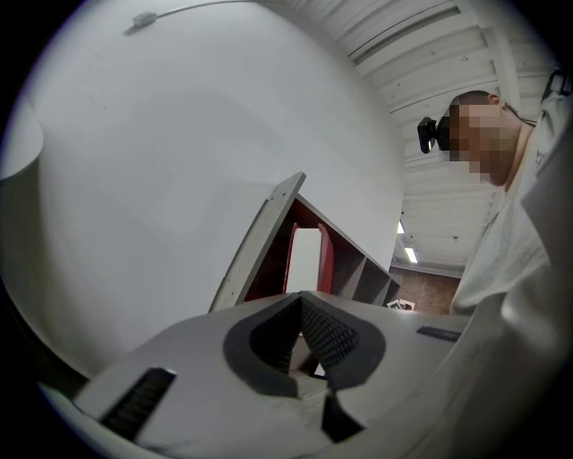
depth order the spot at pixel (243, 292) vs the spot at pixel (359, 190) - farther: spot at pixel (359, 190)
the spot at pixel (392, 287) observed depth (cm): 66.3
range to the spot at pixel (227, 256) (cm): 30.3
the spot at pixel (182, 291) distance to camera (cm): 24.2
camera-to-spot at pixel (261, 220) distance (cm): 29.7
